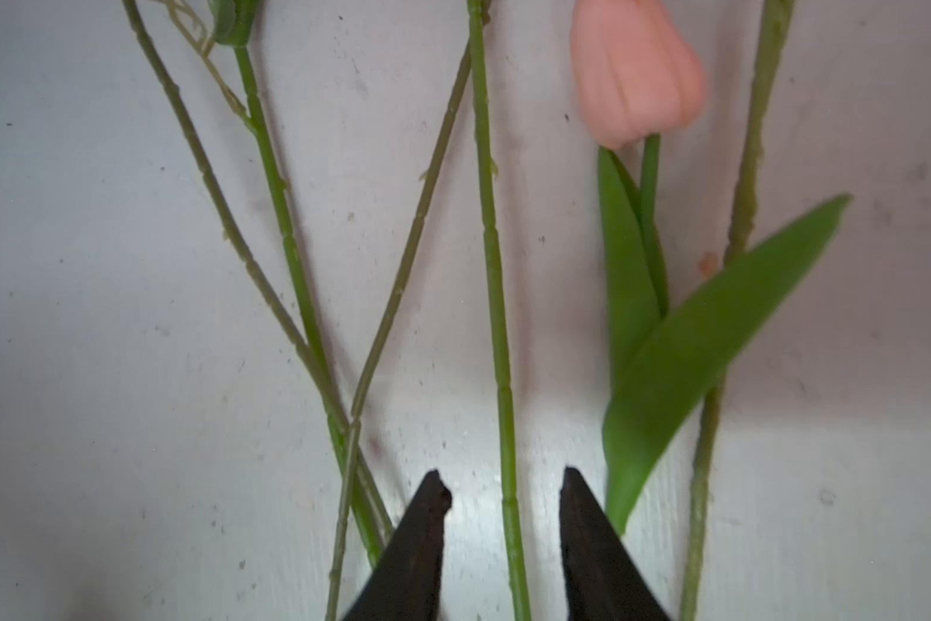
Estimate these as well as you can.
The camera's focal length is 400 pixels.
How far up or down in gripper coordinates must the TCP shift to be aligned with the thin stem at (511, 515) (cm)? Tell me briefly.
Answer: Shift 5.5 centimetres down.
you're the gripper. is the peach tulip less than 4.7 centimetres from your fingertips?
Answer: No.
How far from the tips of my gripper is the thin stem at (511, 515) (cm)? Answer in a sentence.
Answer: Measured at the fingertips, my distance to the thin stem at (511, 515) is 6.2 centimetres.
